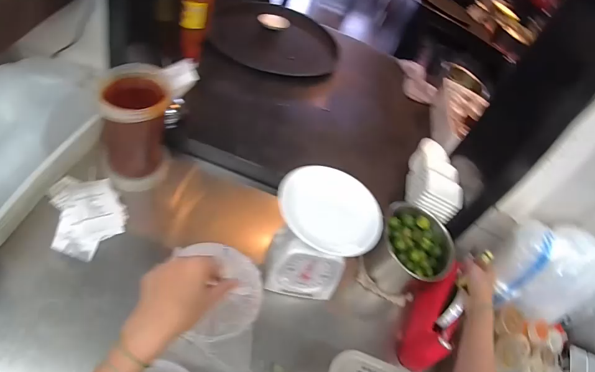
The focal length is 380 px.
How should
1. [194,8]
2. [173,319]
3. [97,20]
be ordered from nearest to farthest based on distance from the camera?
[173,319] → [97,20] → [194,8]

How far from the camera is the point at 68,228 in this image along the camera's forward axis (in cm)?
56.9

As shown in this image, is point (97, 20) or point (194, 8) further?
point (194, 8)

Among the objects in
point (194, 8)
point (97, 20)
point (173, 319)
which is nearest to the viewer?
point (173, 319)

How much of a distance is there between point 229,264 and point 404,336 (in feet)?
1.183

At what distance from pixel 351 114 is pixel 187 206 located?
1.549 ft

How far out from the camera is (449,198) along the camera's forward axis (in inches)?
27.97

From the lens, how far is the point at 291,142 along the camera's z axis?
83.1 centimetres

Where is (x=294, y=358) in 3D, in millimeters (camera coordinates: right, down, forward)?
(-1, 300, 623)

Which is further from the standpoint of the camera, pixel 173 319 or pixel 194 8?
pixel 194 8

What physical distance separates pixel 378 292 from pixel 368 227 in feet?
0.634

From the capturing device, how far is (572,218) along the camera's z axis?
0.590m

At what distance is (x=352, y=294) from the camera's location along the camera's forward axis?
2.429ft

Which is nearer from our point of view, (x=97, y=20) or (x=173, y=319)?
(x=173, y=319)

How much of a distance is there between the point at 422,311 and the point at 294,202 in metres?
0.336

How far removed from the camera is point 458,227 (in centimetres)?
70.8

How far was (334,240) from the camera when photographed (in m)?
0.547

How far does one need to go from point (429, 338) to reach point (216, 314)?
15.03 inches

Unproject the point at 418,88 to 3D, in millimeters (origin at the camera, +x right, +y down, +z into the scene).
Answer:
(385, -310, 1143)

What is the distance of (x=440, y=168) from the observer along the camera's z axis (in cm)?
78.8

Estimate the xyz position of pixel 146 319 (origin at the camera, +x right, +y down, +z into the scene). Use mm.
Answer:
(-136, 121, 313)

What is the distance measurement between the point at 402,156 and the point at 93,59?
708 mm

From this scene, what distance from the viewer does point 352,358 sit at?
1.713ft
